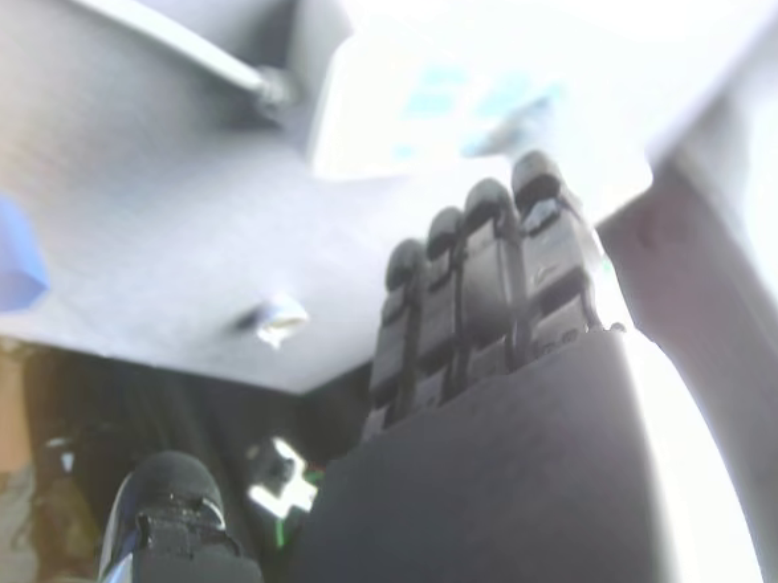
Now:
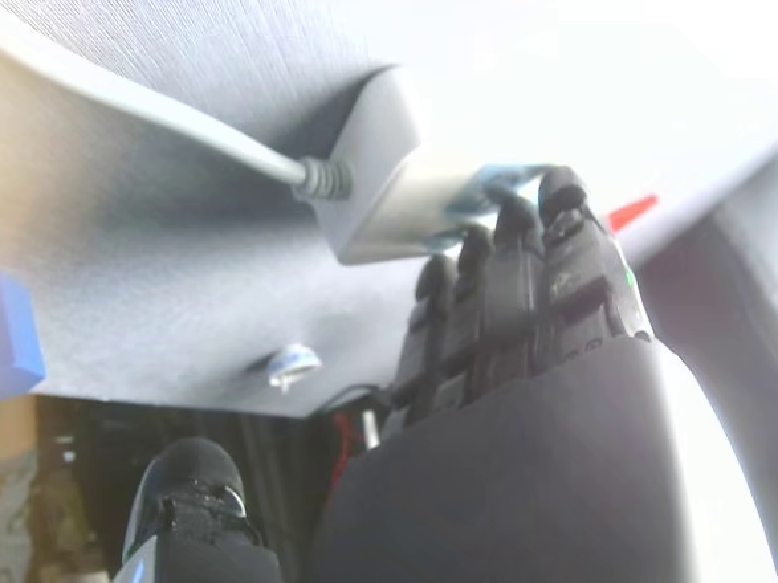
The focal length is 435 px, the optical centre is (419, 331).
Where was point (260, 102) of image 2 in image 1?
[220, 10]
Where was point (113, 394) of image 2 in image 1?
[111, 348]
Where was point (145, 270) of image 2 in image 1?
[130, 198]
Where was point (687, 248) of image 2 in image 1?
[657, 192]
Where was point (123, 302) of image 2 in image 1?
[113, 235]
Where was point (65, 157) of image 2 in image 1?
[52, 65]
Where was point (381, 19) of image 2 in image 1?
out of view
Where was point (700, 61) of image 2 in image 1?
out of view
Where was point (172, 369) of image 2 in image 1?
[165, 320]
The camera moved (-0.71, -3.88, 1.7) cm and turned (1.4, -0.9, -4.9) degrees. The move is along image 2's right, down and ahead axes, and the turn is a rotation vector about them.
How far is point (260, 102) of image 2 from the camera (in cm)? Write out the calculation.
In image 1: (220, 10)
Lens distortion: small
With the camera's turn undone = (220, 10) rotated by (-1.4, 0.9, 4.9) degrees = (259, 13)
Shift in y = 13 - 102 = -89 px
Pixels from centre = 13 - 331 = -318 px
Depth = (focal length · move down - pixels from centre · move ahead) / shift = (435 · (-3.88) - (-318) · 1.7) / (-89) = (-1687.8 - (-540.6)) / (-89) = -1147.2 / (-89) = 12.9 cm
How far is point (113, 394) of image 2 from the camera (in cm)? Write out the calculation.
In image 1: (111, 348)
Lens distortion: small
With the camera's turn undone = (111, 348) rotated by (-1.4, 0.9, 4.9) degrees = (120, 333)
Shift in y = 333 - 394 = -61 px
Pixels from centre = 333 - 331 = 2 px
Depth = (focal length · move down - pixels from centre · move ahead) / shift = (435 · (-3.88) - 2 · 1.7) / (-61) = (-1687.8 - 3.4) / (-61) = -1691.2 / (-61) = 27.7 cm
